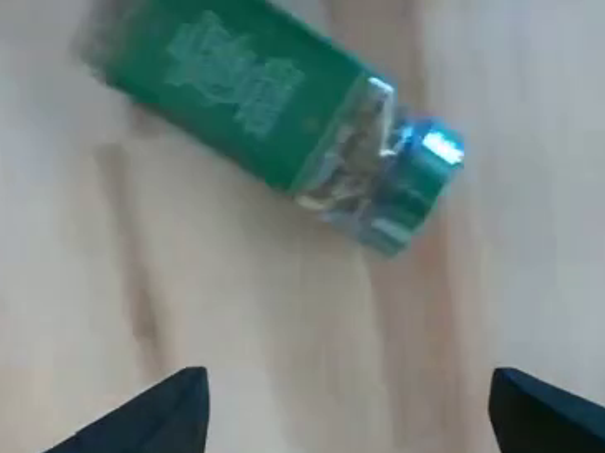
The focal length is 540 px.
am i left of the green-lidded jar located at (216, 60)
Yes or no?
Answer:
no
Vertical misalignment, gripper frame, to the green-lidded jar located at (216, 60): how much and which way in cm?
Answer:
up by 6.5
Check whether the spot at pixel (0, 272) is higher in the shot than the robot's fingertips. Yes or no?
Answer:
yes
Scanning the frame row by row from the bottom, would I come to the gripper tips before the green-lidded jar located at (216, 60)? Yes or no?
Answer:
yes
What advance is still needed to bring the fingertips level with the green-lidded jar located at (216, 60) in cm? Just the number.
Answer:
6.1
